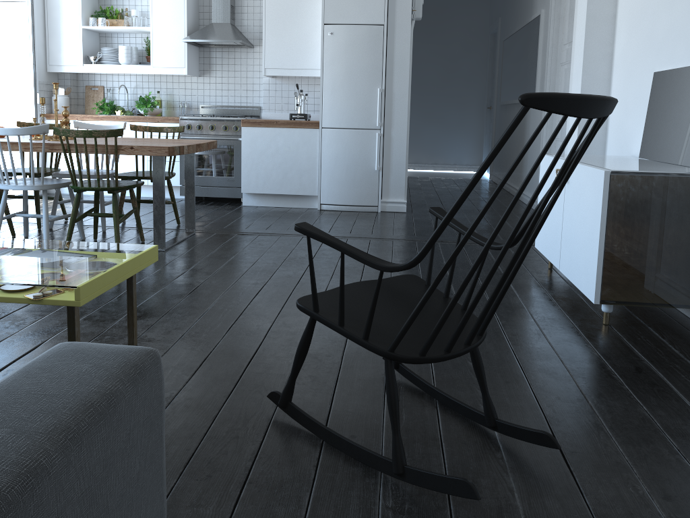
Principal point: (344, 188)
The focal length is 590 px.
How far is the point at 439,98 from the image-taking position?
10.5m

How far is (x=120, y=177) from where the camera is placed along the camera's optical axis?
4.53 metres

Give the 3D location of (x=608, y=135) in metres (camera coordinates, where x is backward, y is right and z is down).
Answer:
(-4.20, 1.86, -0.37)

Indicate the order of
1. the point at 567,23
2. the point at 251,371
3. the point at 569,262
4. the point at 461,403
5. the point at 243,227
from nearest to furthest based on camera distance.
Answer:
1. the point at 461,403
2. the point at 251,371
3. the point at 569,262
4. the point at 243,227
5. the point at 567,23

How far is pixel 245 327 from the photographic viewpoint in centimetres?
263

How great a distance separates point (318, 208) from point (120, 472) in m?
4.94

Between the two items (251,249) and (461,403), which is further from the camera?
(251,249)

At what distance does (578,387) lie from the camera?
2.12 metres

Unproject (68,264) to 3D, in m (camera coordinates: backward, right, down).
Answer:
(-5.85, -2.72, 0.75)

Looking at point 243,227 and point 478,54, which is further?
point 478,54

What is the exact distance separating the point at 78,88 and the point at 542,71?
5.20 metres

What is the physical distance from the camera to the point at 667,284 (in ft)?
24.5

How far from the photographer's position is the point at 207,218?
209 inches

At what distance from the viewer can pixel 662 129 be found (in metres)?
3.25

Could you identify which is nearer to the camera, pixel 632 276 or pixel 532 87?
pixel 532 87

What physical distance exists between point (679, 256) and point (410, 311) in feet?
22.9

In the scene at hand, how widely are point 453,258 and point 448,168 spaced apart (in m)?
9.32

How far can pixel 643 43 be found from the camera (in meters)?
3.65

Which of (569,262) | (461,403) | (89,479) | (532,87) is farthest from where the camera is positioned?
(532,87)

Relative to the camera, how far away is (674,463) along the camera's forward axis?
1.66 metres

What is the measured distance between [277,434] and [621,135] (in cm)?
318

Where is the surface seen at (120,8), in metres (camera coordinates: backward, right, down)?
(-6.58, -2.48, -1.99)

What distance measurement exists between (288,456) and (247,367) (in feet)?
2.02
